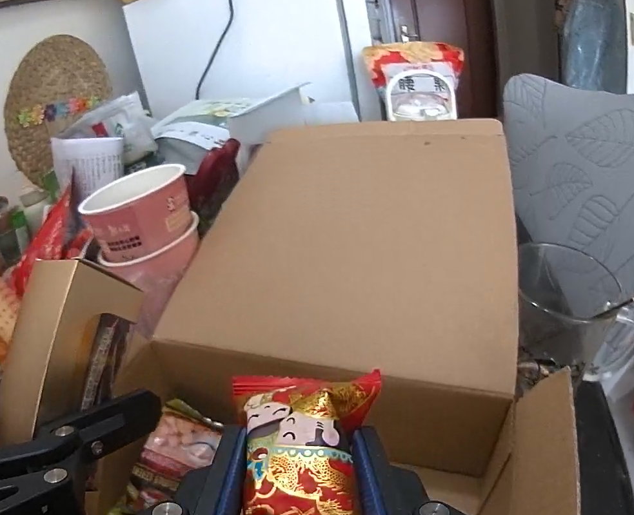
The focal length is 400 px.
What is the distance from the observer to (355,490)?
89 millimetres

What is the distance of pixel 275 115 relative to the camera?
432 mm

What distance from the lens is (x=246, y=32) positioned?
706 millimetres

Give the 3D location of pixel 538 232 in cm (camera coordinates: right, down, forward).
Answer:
(30.9, -4.7, 49.8)

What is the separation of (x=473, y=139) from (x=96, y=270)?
0.964 ft

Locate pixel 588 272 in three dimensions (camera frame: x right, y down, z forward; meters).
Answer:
(0.188, 0.002, 0.230)

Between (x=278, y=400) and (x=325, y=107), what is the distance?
47.7 cm

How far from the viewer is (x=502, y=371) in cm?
18.2

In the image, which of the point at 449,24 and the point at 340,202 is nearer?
the point at 340,202

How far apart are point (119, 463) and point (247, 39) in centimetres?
76.7

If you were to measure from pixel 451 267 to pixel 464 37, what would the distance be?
3580 millimetres

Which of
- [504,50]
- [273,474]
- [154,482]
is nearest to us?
[273,474]

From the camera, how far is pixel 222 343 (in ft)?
0.771

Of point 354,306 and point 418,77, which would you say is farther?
point 418,77

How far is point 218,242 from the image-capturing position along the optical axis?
0.297 m

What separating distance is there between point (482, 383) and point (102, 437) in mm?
172

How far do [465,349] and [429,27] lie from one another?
3.606 meters

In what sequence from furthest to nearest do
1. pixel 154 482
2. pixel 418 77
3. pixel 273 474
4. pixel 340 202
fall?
pixel 418 77 > pixel 340 202 > pixel 154 482 > pixel 273 474

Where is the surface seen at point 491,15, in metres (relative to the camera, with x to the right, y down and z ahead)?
(1.497, -2.191, 2.768)

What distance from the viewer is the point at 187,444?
8.63 inches

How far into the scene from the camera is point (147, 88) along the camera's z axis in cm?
79.7

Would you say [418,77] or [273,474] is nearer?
[273,474]

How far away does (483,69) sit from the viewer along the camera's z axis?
3064 millimetres
